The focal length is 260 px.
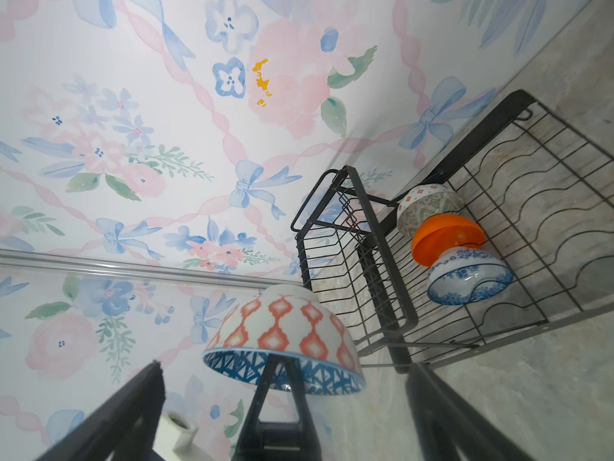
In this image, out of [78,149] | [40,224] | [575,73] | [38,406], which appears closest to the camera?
[575,73]

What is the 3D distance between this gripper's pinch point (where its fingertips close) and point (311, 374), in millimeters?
152

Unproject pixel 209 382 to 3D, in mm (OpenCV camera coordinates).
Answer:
(-278, 402, 706)

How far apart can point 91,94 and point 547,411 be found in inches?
32.20

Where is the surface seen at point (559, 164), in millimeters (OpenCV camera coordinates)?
(354, -88, 398)

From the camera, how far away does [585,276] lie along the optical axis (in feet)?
1.20

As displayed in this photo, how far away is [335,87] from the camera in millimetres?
464

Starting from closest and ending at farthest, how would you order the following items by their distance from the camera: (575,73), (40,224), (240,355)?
(240,355) → (575,73) → (40,224)

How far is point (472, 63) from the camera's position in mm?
473

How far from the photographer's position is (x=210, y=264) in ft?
2.72

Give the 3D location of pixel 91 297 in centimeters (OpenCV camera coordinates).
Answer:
(-60.7, 17.7, 67.3)

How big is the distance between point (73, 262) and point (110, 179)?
33.9cm

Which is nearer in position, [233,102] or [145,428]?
[145,428]

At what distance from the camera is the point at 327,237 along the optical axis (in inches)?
31.90

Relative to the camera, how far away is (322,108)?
491mm

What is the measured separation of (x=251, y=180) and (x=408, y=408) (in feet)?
1.87

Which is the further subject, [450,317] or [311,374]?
[450,317]

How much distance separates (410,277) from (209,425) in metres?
0.62

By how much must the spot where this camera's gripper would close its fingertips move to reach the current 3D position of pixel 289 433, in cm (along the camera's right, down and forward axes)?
(-0.5, 9.9, 10.9)

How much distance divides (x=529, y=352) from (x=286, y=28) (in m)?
0.57

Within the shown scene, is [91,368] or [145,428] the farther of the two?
[91,368]

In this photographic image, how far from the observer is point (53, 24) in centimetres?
32.9

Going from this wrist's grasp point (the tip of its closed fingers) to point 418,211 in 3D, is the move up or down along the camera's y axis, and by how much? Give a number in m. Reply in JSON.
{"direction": "up", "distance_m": 0.083}

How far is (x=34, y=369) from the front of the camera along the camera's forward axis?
53.9 centimetres

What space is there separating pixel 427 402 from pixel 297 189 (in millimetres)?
573

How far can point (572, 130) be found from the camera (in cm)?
39.3

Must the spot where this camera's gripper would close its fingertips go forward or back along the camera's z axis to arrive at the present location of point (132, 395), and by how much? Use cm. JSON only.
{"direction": "back", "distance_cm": 2.6}
